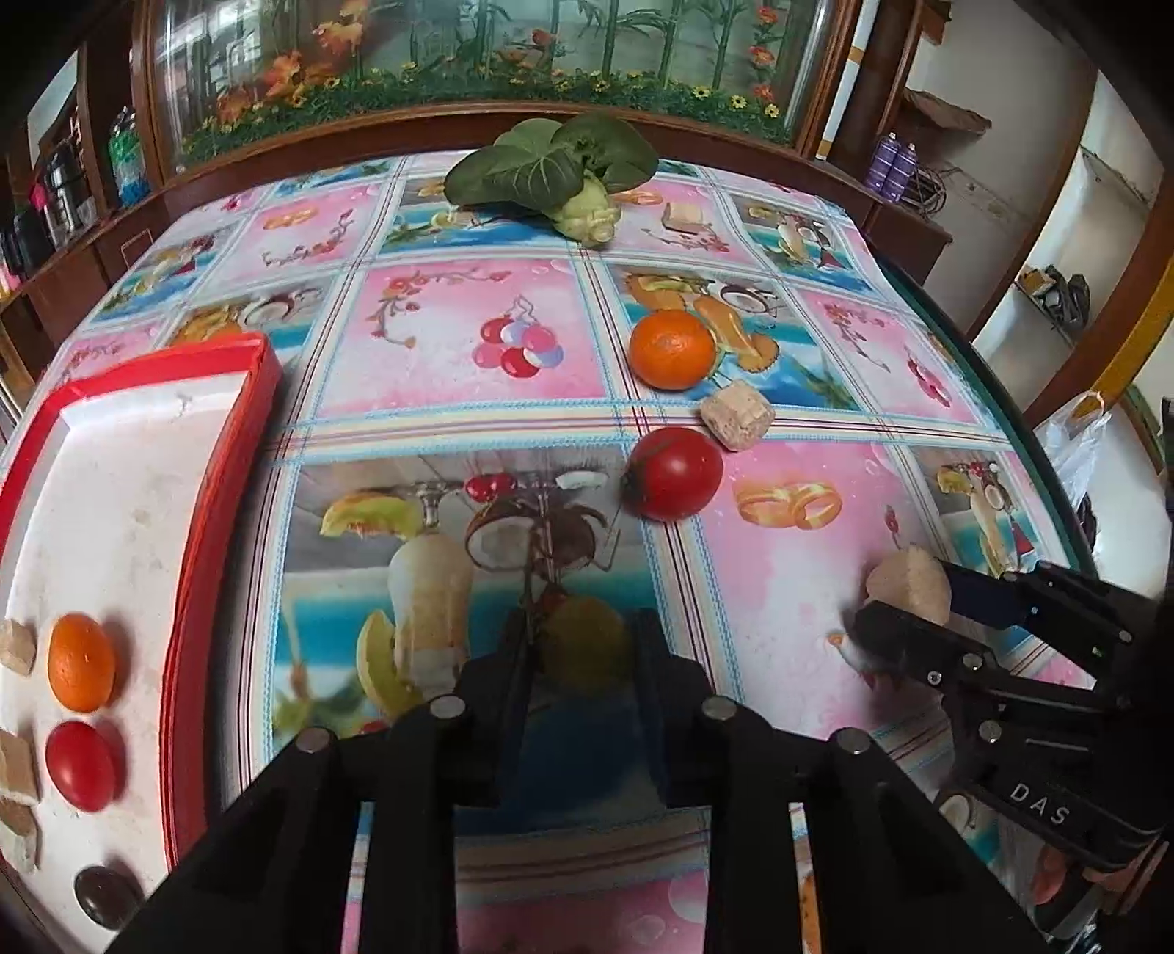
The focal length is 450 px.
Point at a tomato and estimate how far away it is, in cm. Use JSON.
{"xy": [676, 474], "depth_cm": 13.0}
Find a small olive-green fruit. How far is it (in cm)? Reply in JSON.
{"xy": [584, 646], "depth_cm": 10.2}
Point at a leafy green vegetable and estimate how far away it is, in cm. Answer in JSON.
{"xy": [558, 169], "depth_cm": 22.0}
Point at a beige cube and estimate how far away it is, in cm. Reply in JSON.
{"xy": [736, 415], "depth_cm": 15.8}
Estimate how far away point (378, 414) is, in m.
0.162
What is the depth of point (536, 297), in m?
0.215
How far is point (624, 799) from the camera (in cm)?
10.4
